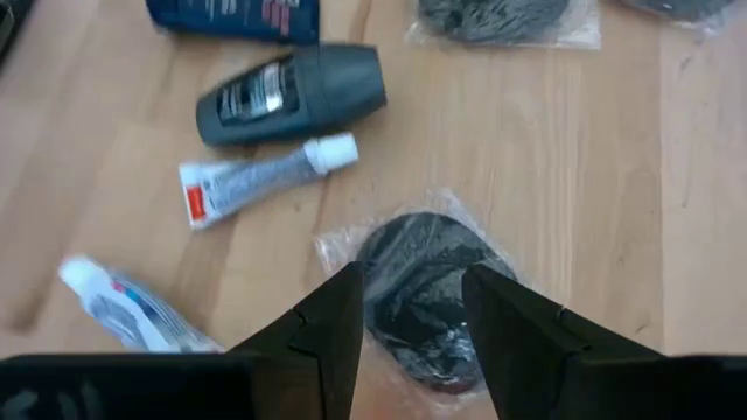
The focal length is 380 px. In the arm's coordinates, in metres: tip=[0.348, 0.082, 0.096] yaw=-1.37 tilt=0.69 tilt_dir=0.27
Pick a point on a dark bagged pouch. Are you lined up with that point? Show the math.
Dark bagged pouch: at (423, 296)
Where the gripper would land if lowered vertically: (406, 304)
Gap right in the image ≈ 0.009 m
Gap up in the image ≈ 0.003 m
Image right, in the arm's axes = (cos(yaw), sin(yaw)) = (cos(-1.37), sin(-1.37)) = (0.199, -0.980)
Image up, in the arm's axes = (-sin(yaw), cos(yaw)) = (0.980, 0.199)
Move = gap right · image right + gap up · image up = 0.009 · (0.199, -0.980) + 0.003 · (0.980, 0.199) = (0.005, -0.008) m
New position = tip + move = (0.348, 0.082) + (0.005, -0.008) = (0.353, 0.074) m
Distance to move = √(0.005² + (-0.008)²) = 0.009 m
Lined up (within 0.02 m)? 0.009 < 0.02, so yes
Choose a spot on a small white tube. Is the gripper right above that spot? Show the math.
Small white tube: at (263, 179)
Where the gripper would land if lowered vertically: (406, 304)
Gap right in the image ≈ -0.072 m
Gap up in the image ≈ 0.062 m
Image right, in the arm's axes = (cos(yaw), sin(yaw)) = (cos(-1.37), sin(-1.37)) = (0.199, -0.980)
Image up, in the arm's axes = (-sin(yaw), cos(yaw)) = (0.980, 0.199)
Move = gap right · image right + gap up · image up = -0.072 · (0.199, -0.980) + 0.062 · (0.980, 0.199) = (0.046, 0.083) m
New position = tip + move = (0.348, 0.082) + (0.046, 0.083) = (0.394, 0.165) m
Distance to move = √(0.046² + 0.083²) = 0.095 m
Lined up (within 0.02 m)? 0.095 ≥ 0.02, so no
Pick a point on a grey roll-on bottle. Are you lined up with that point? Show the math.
Grey roll-on bottle: at (293, 91)
Where the gripper would land if lowered vertically: (406, 304)
Gap right in the image ≈ -0.055 m
Gap up in the image ≈ 0.102 m
Image right, in the arm's axes = (cos(yaw), sin(yaw)) = (cos(-1.37), sin(-1.37)) = (0.199, -0.980)
Image up, in the arm's axes = (-sin(yaw), cos(yaw)) = (0.980, 0.199)
Move = gap right · image right + gap up · image up = -0.055 · (0.199, -0.980) + 0.102 · (0.980, 0.199) = (0.089, 0.074) m
New position = tip + move = (0.348, 0.082) + (0.089, 0.074) = (0.437, 0.156) m
Distance to move = √(0.089² + 0.074²) = 0.116 m
Lined up (within 0.02 m)? 0.116 ≥ 0.02, so no
